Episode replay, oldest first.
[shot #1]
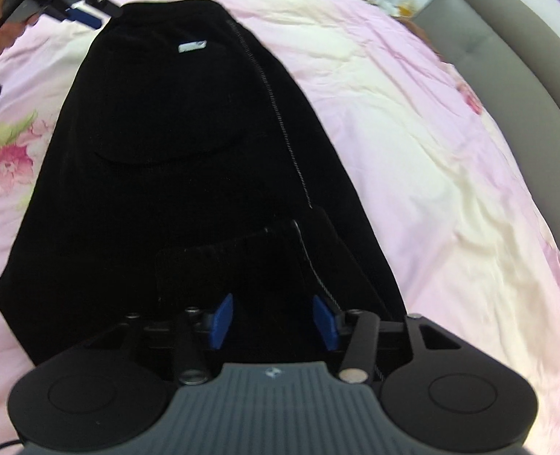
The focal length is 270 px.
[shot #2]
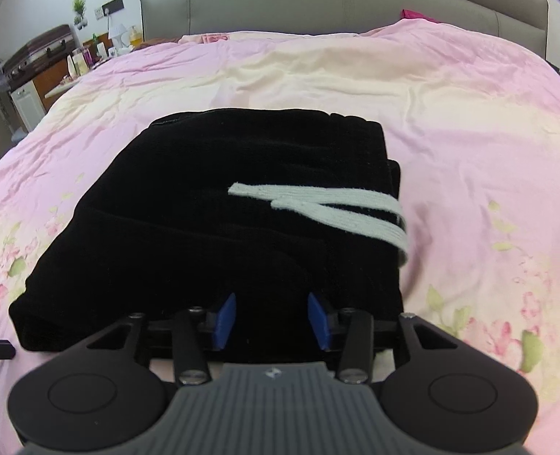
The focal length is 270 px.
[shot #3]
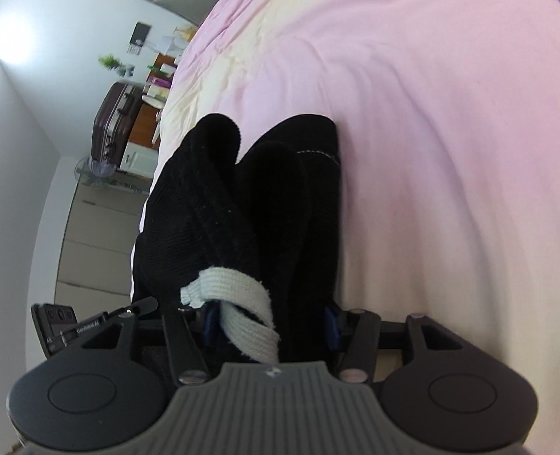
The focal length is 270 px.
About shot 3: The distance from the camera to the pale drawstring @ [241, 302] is 9.4 centimetres.
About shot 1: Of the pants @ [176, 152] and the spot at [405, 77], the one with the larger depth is the spot at [405, 77].
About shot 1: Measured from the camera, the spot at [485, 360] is 5.3 centimetres away.
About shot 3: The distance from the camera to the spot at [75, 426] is 3.1 centimetres.
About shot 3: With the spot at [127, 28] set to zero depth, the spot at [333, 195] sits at -85.5 centimetres.
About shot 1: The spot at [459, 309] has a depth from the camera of 25.9 centimetres.
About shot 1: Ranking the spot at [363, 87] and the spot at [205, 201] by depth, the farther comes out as the spot at [363, 87].
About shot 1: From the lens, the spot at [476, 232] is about 29.8 centimetres away.
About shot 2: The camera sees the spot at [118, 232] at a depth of 17.8 centimetres.
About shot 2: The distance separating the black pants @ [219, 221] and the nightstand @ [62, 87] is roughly 160.6 centimetres.
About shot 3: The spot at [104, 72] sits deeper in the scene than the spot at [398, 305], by 117.7 centimetres.
